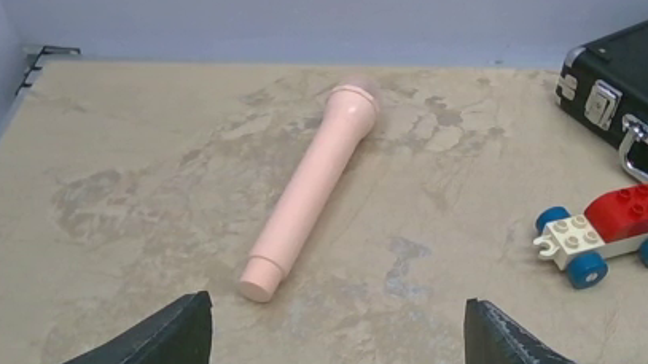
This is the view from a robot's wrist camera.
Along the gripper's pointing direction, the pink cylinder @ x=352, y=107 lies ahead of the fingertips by 0.33 m.
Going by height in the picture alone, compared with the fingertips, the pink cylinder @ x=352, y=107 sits higher.
